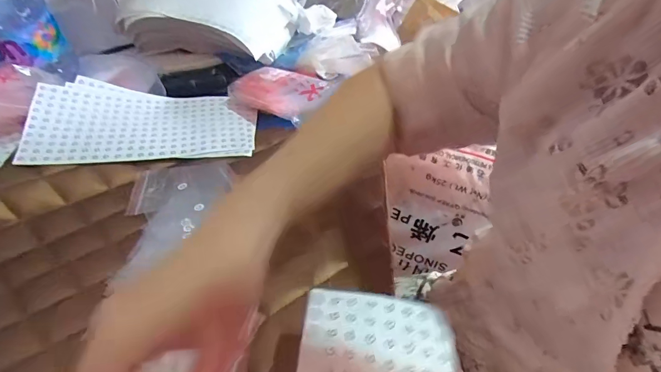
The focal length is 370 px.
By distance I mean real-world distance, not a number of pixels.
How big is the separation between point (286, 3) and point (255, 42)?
10.6cm

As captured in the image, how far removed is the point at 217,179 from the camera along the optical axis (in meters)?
0.411

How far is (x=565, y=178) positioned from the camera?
0.187 metres

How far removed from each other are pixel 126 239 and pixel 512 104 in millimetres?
347

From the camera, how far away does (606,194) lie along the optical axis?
0.581ft

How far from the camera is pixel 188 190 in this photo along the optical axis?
0.402m

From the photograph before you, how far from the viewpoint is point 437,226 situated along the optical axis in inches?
26.42

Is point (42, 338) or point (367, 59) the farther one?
point (367, 59)

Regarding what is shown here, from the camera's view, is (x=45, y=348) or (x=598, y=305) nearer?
(x=598, y=305)

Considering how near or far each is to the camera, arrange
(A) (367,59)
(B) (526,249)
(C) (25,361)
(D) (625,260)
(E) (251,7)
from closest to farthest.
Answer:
1. (D) (625,260)
2. (B) (526,249)
3. (C) (25,361)
4. (A) (367,59)
5. (E) (251,7)

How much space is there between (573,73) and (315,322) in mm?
196

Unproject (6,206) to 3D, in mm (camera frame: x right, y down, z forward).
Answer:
(-327, 21, 375)

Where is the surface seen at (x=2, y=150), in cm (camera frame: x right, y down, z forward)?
(-38.0, -4.1, 43.0)

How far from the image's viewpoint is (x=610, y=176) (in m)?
0.170

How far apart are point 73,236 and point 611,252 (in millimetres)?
430

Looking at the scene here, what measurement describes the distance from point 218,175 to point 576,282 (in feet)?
1.127

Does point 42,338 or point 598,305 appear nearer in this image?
point 598,305

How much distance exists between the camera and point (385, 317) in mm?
234

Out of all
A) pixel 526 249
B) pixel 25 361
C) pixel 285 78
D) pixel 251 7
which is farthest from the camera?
pixel 251 7

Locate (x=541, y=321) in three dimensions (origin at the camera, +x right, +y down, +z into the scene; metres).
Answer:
(0.130, 0.083, 0.228)

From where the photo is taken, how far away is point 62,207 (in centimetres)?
38.9

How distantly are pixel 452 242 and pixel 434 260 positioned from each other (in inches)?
2.12

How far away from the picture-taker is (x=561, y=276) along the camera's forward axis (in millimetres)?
206
